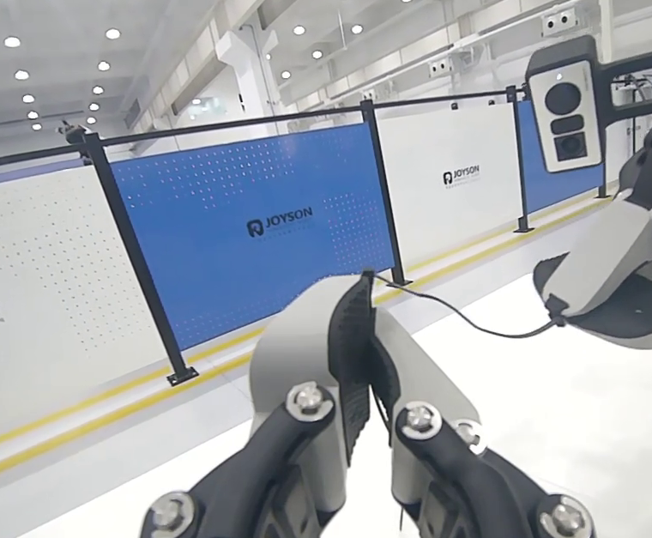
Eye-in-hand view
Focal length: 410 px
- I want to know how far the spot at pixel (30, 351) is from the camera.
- 6.0 feet
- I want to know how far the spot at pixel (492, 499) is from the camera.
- 0.2 feet
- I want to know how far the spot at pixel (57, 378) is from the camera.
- 6.2 feet
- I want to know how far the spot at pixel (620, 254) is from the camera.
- 0.5 feet
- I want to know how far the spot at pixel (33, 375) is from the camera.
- 6.1 feet
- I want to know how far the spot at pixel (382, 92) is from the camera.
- 19.8 feet
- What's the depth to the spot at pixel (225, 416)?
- 5.4 feet
